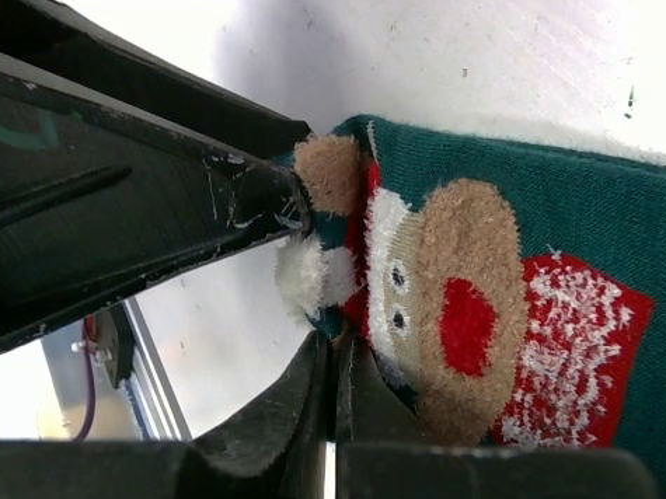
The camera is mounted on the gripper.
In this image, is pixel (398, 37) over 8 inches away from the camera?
no
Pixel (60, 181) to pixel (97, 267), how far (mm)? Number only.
19
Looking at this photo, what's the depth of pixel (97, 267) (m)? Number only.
0.119
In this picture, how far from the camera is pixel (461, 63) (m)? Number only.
0.110
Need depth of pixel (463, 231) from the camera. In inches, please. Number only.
3.9
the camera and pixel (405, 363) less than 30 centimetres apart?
yes
